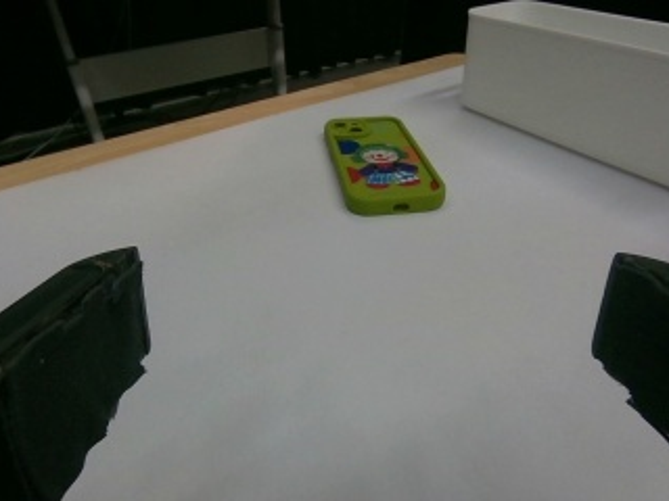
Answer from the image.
Kindly provide the distance between the spot at x=266, y=326 and the spot at x=557, y=218. Give it in mm. Leave out the unit.
=> 223
How far does the camera sit from the spot at x=504, y=90? Give it in mm. Leave out the unit.
=> 436
Which of these two is further from the camera: the spot at x=657, y=38, the spot at x=557, y=218?
=> spot at x=657, y=38
What distance is the spot at x=630, y=117 from the camera at? Give it in mm. Leave out the unit.
=> 355
which is deeper the spot at x=433, y=180 or the spot at x=118, y=159
=> spot at x=118, y=159
Could you estimate how far the spot at x=266, y=326 is from the camera? Give it in mm. Leave out the unit.
=> 247
